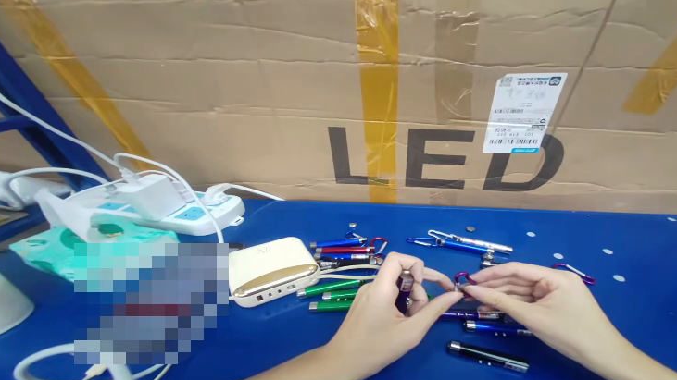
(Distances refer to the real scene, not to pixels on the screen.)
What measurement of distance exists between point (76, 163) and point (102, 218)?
176 mm

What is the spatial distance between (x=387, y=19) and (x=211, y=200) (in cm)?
37.3

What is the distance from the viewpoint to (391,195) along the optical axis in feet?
1.539

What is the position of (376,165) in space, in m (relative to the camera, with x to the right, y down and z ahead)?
(0.061, -0.049, 0.442)

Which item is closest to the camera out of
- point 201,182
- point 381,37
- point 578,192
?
point 381,37

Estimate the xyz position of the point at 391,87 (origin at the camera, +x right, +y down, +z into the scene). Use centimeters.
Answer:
(6.7, -16.5, 35.6)

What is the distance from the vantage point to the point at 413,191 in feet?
1.487

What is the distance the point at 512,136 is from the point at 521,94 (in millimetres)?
70

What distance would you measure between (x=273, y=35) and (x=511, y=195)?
1.370 ft

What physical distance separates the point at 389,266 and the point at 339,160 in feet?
0.893

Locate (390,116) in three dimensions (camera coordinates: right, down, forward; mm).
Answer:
(71, -129, 384)

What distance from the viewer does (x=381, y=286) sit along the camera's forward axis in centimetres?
21.1

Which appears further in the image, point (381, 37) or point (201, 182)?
point (201, 182)

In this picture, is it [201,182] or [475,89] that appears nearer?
[475,89]

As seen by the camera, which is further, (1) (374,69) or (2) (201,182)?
(2) (201,182)

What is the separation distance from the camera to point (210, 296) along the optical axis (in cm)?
31.6

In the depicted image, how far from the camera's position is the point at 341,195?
494 mm

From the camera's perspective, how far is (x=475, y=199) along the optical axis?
440 mm

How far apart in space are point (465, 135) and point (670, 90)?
235 mm

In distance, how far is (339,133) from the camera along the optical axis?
421mm

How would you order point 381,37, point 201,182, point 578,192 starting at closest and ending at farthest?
1. point 381,37
2. point 578,192
3. point 201,182

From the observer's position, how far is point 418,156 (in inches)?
16.26

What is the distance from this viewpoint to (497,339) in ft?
0.728
